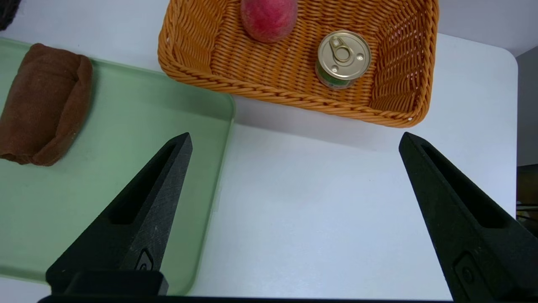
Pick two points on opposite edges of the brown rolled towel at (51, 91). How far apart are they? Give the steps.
Actual size ≈ 13.3 cm
Endpoints: (28, 163), (65, 50)
Size in the image = √((65 − 28)² + (163 − 50)²) = 119 px
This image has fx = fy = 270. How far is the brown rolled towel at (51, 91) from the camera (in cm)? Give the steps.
Distance from the camera = focal length × actual size / size in the image = 270 × 13.3 / 119 = 30.2 cm
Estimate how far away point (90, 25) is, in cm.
36.8
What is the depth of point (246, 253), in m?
0.331
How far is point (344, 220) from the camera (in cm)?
35.0
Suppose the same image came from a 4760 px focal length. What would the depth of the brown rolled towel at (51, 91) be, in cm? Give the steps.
Distance from the camera = focal length × actual size / size in the image = 4760 × 13.3 / 119 = 532.0 cm
